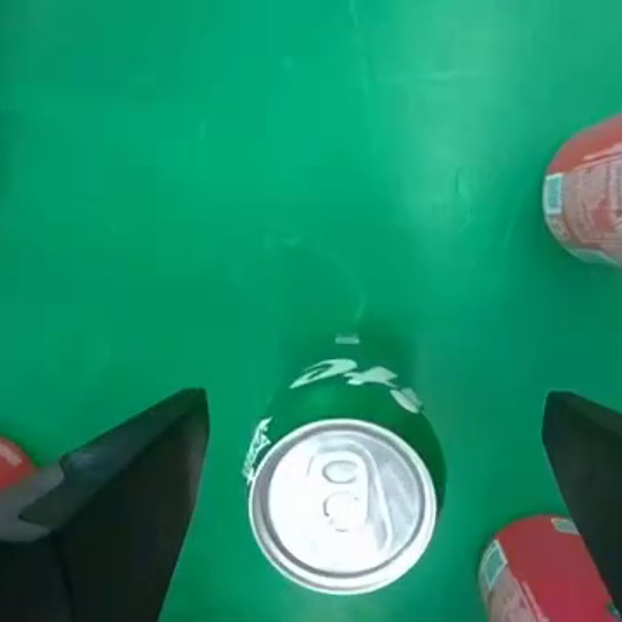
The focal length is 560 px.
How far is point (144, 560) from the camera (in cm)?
7.8
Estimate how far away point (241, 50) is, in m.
0.258
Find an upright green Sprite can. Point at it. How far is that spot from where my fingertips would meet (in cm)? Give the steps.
Where the fingertips would meet: at (378, 414), depth ≈ 11.0 cm
Upright green Sprite can: at (342, 489), depth ≈ 15.8 cm
Ahead = object depth - fingertip depth = 15.8 - 11.0 = 4.8 cm
Right of the fingertips ≈ -0.5 cm
Down from the fingertips ≈ 3.0 cm
Total distance = √(ahead² + right² + down²) = √(4.8² + (-0.5)² + 3.0²) = 5.7 cm
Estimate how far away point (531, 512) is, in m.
0.287
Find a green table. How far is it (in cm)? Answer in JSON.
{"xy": [114, 206], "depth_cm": 27.1}
